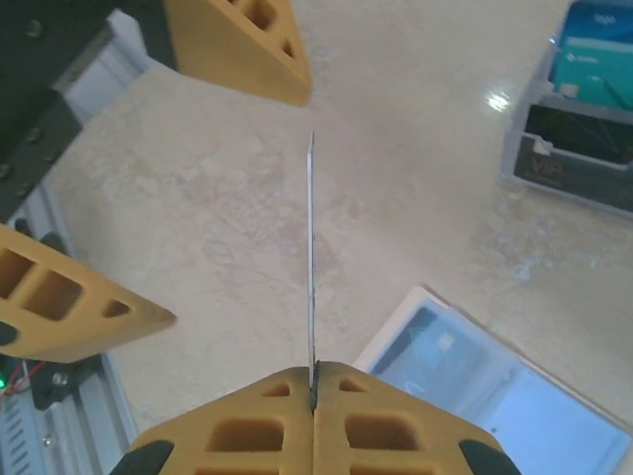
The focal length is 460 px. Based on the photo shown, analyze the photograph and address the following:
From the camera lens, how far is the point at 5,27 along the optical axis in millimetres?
123

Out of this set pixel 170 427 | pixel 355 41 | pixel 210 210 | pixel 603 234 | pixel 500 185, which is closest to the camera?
pixel 170 427

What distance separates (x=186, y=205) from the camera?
47.2 cm

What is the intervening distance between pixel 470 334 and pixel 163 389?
25.0 centimetres

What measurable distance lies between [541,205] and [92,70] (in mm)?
616

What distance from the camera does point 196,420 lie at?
70 millimetres

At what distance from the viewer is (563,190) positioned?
12.47 inches

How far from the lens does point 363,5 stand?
50.8 cm

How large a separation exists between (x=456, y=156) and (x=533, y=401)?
7.54 inches

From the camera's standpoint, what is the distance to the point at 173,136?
53.2 cm

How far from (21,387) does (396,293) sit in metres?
0.371

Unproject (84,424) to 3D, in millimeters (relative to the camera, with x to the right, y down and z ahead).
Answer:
(-201, 161, 398)

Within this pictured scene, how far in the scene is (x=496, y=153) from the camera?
36.2cm

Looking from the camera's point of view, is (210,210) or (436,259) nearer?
(436,259)

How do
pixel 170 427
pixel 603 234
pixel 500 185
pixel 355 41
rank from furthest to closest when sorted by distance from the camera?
pixel 355 41
pixel 500 185
pixel 603 234
pixel 170 427

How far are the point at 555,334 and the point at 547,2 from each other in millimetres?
306

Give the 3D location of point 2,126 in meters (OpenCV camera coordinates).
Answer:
(-0.098, -0.035, 0.140)

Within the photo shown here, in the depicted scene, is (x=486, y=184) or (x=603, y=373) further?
(x=486, y=184)

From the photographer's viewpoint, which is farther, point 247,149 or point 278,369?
point 247,149

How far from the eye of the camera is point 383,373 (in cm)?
31.5

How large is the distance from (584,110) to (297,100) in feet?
0.730

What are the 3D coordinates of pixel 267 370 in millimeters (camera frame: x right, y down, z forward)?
(-38, 102, 354)

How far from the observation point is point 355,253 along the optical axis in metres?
0.370
